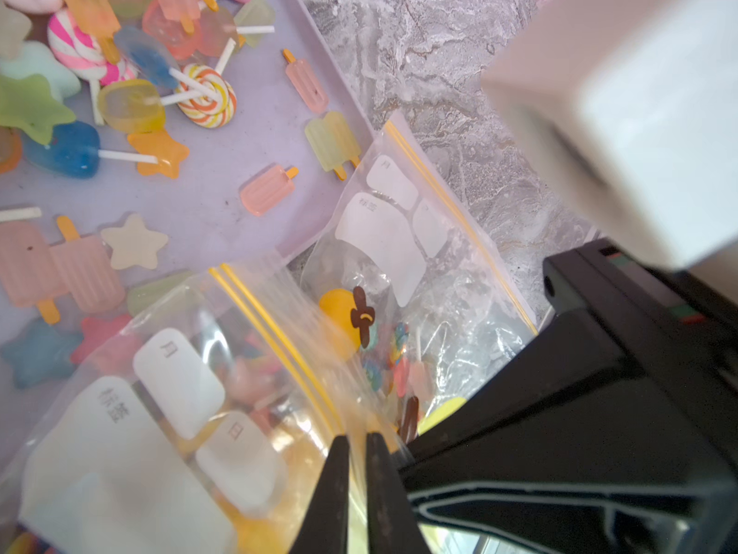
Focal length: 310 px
Out of the point at [648, 500] and the point at [119, 77], which is closer in?
the point at [648, 500]
State how much farther from the camera the point at [370, 272] is than the point at [676, 403]. In millimeters, please.
~72 millimetres
I'd like to know the distance between the point at [648, 500] and the point at [370, 272]. In millimeters, please.
~102 millimetres
